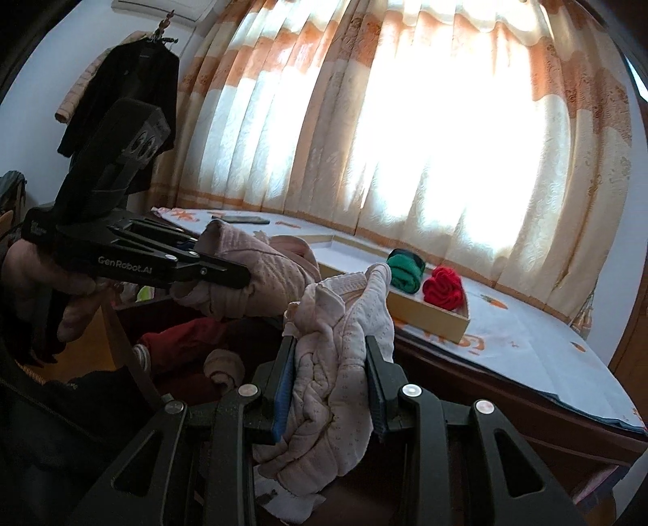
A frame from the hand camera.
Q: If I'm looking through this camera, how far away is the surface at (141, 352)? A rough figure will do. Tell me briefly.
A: The distance from the camera to the surface at (141, 352) is 24 cm.
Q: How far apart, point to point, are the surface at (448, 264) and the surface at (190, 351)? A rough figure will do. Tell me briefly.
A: The distance from the surface at (448, 264) to the surface at (190, 351) is 73 cm.
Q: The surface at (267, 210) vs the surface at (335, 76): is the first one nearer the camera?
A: no
